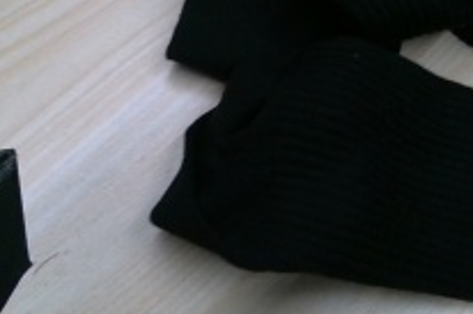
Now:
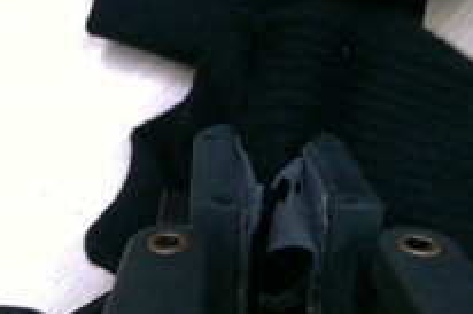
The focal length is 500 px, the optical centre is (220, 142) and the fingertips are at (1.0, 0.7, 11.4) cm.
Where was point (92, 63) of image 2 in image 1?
[160, 80]
